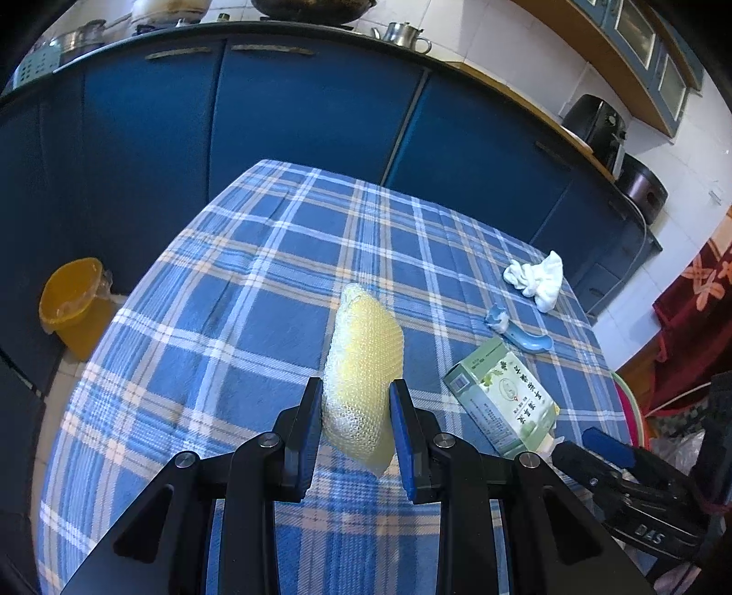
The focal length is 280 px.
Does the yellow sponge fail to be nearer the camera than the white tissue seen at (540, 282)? No
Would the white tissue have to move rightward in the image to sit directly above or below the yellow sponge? No
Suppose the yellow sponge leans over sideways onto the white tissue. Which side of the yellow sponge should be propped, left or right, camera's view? Right
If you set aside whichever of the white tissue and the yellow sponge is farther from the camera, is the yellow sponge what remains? Yes
